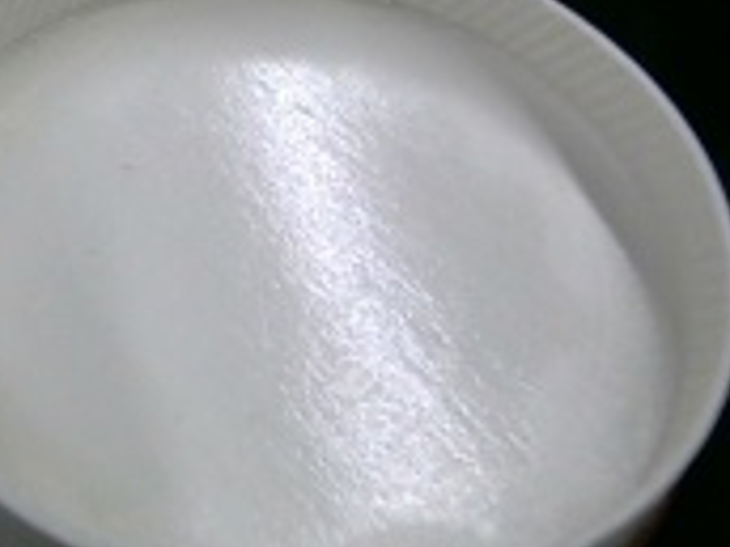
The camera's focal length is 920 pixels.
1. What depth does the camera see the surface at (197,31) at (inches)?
3.6 inches
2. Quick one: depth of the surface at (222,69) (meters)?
0.091 meters
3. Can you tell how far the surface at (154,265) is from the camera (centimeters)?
7.7 centimeters
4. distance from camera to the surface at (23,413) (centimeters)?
6.7 centimeters
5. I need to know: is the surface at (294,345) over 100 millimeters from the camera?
nope
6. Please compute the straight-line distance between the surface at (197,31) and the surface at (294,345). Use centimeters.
3.6 centimeters
